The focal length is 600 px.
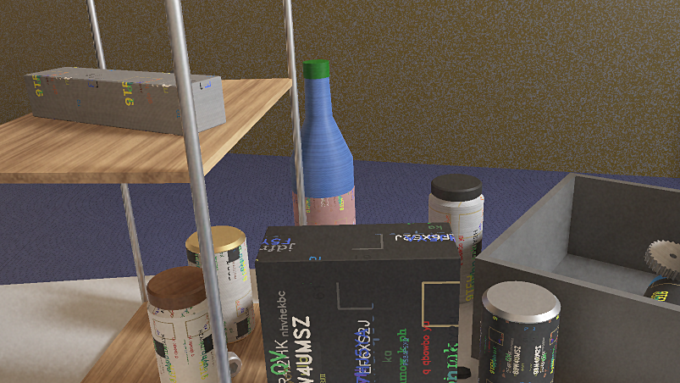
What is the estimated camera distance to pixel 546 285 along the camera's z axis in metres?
0.566

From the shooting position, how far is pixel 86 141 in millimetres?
437

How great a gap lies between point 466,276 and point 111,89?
18.19 inches

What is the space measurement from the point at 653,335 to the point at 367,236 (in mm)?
266

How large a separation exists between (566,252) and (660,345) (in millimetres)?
339

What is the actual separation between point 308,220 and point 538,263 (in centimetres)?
29.2

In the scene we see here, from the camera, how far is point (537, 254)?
739 millimetres

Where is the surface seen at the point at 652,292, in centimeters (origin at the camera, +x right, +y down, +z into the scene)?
(33.4, 10.8, 64.5)

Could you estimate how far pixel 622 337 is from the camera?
0.537m

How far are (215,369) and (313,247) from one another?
0.564 feet

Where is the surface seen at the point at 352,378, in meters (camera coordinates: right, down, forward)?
(0.010, 0.150, 0.478)

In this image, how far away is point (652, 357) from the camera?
0.526 metres

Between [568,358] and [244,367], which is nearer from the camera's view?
[568,358]

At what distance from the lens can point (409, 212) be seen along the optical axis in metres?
2.734

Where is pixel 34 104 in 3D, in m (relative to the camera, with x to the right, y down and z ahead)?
(-0.267, -0.076, 0.518)

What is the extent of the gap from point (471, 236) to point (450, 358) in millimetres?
264

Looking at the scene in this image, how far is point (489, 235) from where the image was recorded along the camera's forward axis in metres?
2.466

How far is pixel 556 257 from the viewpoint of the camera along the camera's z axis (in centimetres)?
81.3

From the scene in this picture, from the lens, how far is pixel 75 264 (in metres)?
2.382
